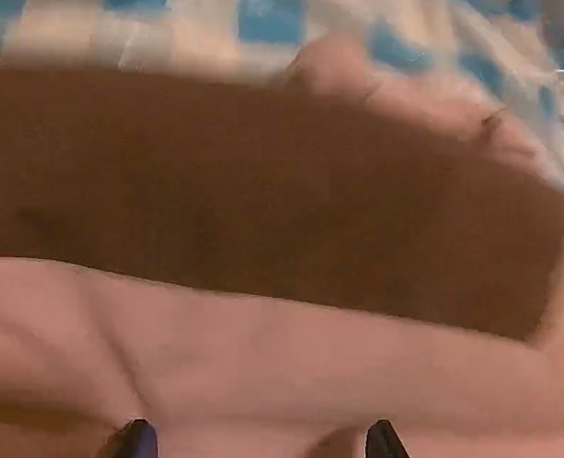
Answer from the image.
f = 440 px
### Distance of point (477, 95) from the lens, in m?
About 0.374 meters from the camera.

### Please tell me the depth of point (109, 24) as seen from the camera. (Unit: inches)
10.6 inches from the camera.

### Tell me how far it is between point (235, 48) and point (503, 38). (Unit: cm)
It comes to 27.4 centimeters.

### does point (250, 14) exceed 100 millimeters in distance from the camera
Yes.

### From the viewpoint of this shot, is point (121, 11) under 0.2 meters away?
No.

